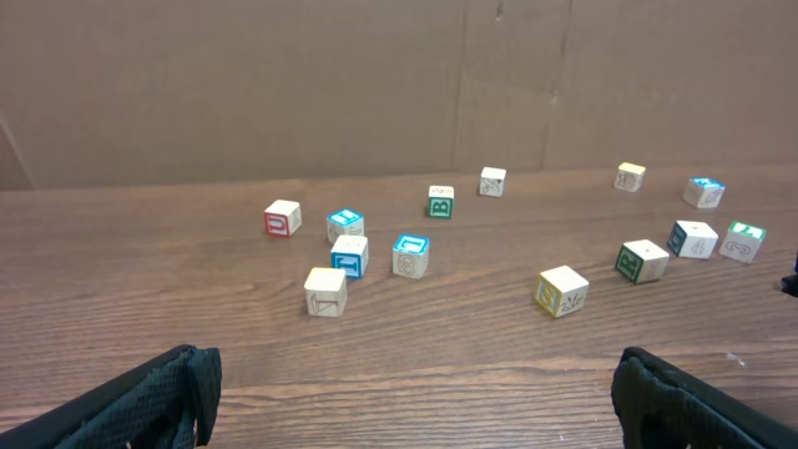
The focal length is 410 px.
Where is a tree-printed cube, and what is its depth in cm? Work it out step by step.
Pixel: (641, 262)
Endpoints: (632, 280), (651, 242)
Apparent size = √((651 - 632)² + (280 - 242)²) = 42 px
Physical size ≈ 4.3 cm
Depth = focal length × physical size / apparent size = 410 × 4.3 / 42 = 42.0 cm
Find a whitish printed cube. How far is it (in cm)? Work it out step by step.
Pixel: (561, 292)
Endpoints: (540, 273), (580, 307)
Apparent size = √((580 - 540)² + (307 - 273)²) = 52 px
Physical size ≈ 4.6 cm
Depth = focal length × physical size / apparent size = 410 × 4.6 / 52 = 36.3 cm
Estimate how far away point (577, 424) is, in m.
0.260
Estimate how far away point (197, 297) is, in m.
0.370
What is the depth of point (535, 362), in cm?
30.5
